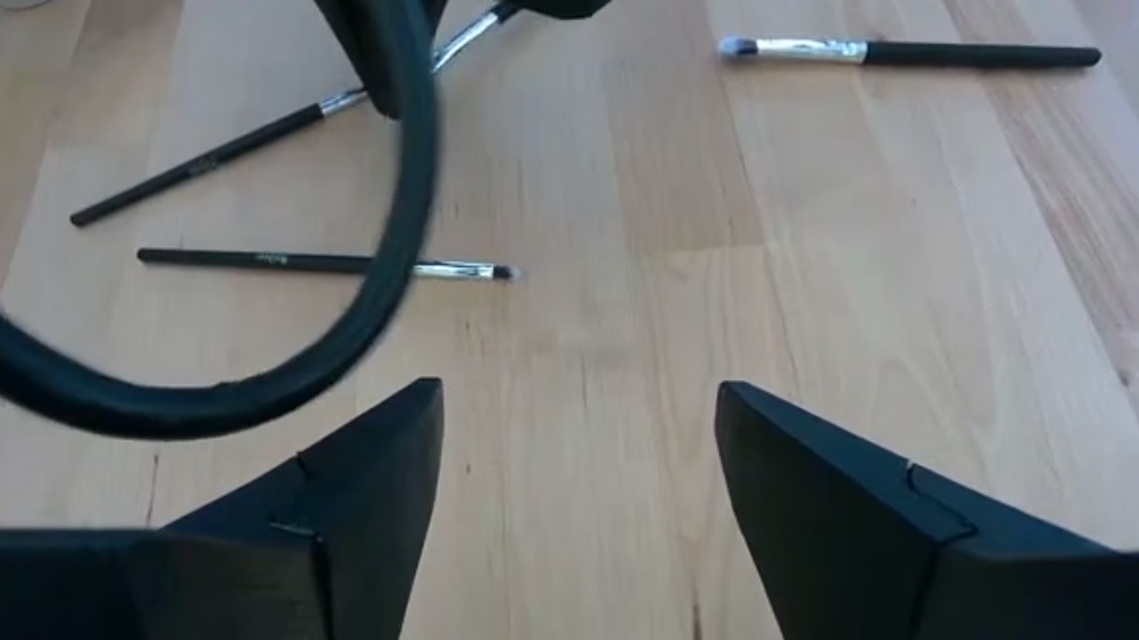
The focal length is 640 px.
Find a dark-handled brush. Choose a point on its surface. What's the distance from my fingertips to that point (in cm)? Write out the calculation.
Where the fingertips would meet: at (578, 407), depth ≈ 11.0 cm
Dark-handled brush: at (805, 50), depth ≈ 24.8 cm
Forward = object depth - fingertip depth = 24.8 - 11.0 = 13.8 cm
Right of the fingertips ≈ 10.1 cm
Down from the fingertips ≈ -11.4 cm
Distance = sqrt(forward^2 + right^2 + down^2) = sqrt(13.8^2 + 10.1^2 + (-11.4)^2) = 20.6 cm
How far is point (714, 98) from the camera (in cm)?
24.8
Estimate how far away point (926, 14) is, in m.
0.256
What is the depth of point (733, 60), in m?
0.255
